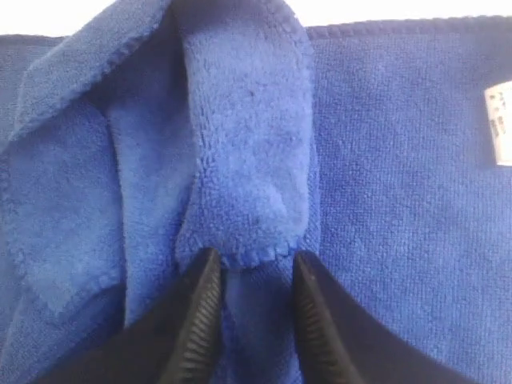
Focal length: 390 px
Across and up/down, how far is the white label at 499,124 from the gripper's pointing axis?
Right by 82 mm, up by 42 mm.
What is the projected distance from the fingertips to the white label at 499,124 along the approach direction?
27 mm.
